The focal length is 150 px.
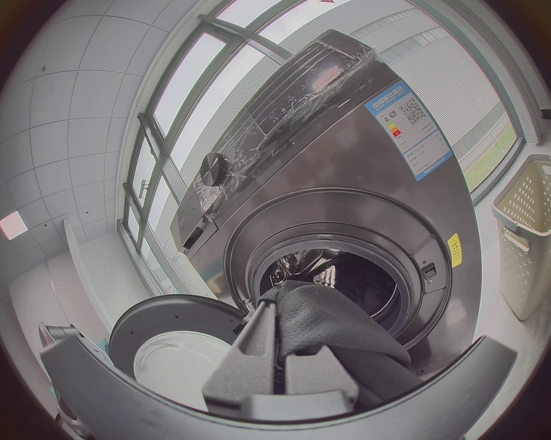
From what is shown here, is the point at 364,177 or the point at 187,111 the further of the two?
the point at 187,111

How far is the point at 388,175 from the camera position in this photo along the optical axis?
147 mm

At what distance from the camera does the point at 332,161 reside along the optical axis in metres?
0.17

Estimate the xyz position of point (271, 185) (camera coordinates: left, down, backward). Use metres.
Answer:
(0.006, -0.049, -0.212)

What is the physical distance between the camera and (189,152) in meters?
1.28

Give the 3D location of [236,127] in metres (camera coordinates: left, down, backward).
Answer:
(0.062, -0.145, -0.207)

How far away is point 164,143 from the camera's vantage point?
1.37 metres

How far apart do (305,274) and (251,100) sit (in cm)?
60.7

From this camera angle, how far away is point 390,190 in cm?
15.1

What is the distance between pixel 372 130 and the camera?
0.453 feet

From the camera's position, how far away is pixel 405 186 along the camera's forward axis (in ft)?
0.46

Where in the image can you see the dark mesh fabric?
[333, 326]

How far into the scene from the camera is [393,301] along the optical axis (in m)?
0.24

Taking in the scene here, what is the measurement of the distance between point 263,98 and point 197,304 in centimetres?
41.8

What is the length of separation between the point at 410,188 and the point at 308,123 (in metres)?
0.15

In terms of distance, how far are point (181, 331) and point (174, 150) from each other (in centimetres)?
178.6

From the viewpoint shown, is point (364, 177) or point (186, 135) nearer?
point (364, 177)

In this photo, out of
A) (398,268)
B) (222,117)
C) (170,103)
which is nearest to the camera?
(398,268)
